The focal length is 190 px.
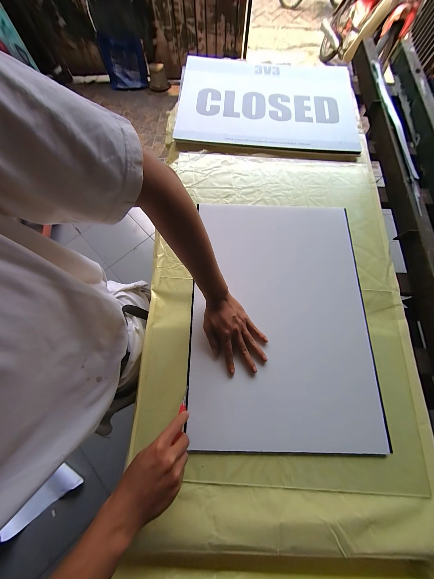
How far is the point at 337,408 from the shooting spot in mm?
408

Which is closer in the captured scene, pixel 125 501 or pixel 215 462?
pixel 125 501

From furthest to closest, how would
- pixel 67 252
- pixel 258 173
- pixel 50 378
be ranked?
1. pixel 258 173
2. pixel 67 252
3. pixel 50 378

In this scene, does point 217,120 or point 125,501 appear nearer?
point 125,501

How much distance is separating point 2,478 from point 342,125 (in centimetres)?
106.5

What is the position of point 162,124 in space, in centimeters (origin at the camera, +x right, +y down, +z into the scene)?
(-57.1, -174.5, 203.3)

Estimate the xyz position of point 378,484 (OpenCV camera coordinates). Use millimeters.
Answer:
(318, 385, 380)

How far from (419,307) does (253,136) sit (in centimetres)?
68.4

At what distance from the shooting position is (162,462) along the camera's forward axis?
286 millimetres

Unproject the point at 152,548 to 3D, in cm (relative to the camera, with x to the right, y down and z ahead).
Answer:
(-12.2, 48.9, 36.3)

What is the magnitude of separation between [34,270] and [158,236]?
1.227 ft

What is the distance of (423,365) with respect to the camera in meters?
0.460

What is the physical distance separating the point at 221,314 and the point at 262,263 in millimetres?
264

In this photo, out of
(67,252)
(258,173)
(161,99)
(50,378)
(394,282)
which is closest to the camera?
(50,378)

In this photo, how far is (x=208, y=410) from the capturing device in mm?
404

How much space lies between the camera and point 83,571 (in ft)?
0.735

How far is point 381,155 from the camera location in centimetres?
63.8

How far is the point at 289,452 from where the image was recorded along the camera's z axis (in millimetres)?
392

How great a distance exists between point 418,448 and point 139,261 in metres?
1.690

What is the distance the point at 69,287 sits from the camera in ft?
0.768

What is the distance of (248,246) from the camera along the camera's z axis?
0.597 m

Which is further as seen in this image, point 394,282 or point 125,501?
point 394,282

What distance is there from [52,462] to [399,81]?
143.0cm
